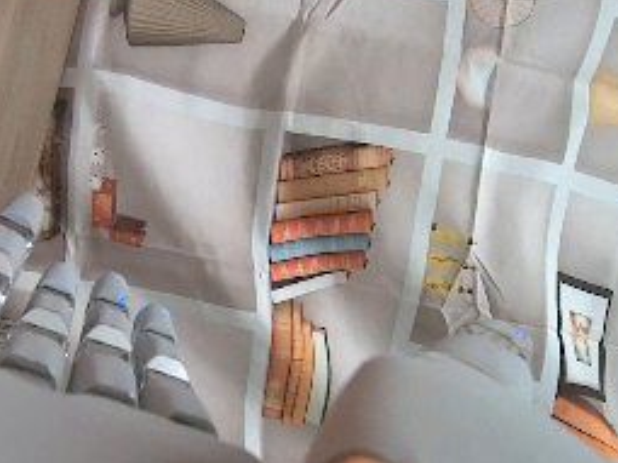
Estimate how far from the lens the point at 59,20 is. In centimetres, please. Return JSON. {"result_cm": 43.9}
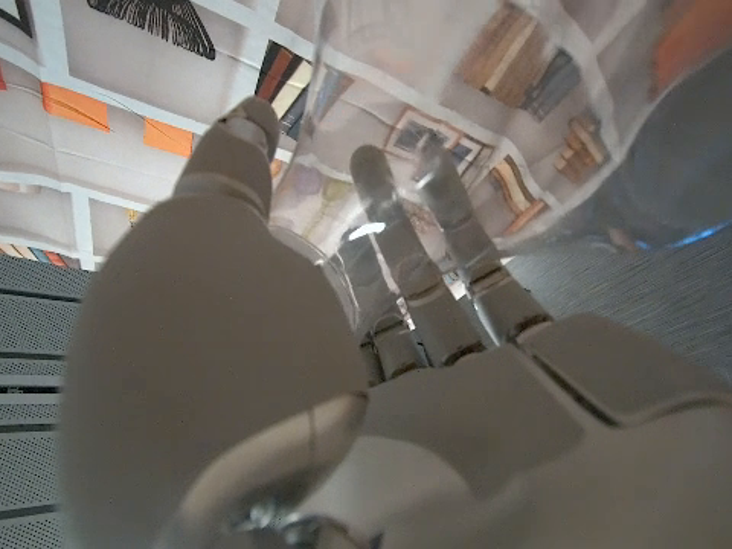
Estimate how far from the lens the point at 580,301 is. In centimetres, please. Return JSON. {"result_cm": 145.4}
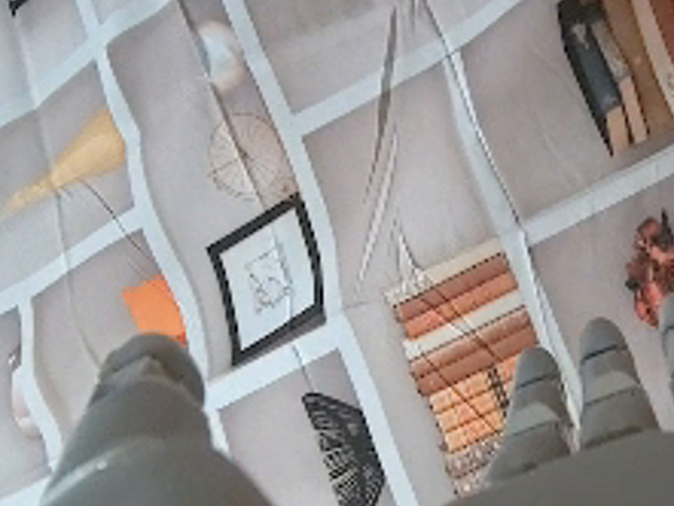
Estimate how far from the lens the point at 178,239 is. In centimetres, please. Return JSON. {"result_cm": 65.1}
